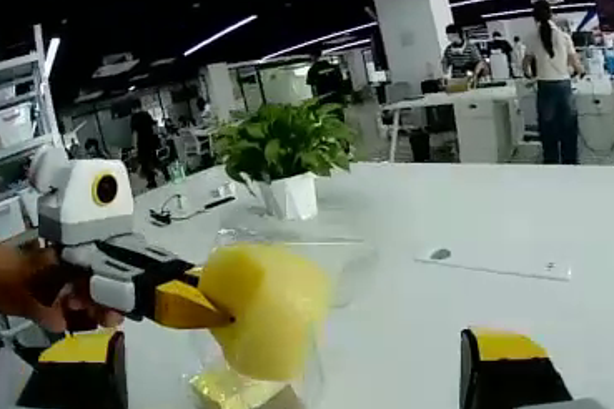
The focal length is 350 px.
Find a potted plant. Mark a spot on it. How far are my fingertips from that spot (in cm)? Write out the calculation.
Where the fingertips would meet: at (322, 325), depth ≈ 12.8 cm
Potted plant: at (285, 145), depth ≈ 86.9 cm
Forward = object depth − fingertip depth = 86.9 − 12.8 = 74.1 cm
Right of the fingertips ≈ -3.0 cm
Down from the fingertips ≈ -14.8 cm
Total distance = √(forward² + right² + down²) = √(74.1² + (-3.0)² + (-14.8)²) = 75.6 cm
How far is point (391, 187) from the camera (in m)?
1.075
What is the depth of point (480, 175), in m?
0.993
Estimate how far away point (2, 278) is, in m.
0.219
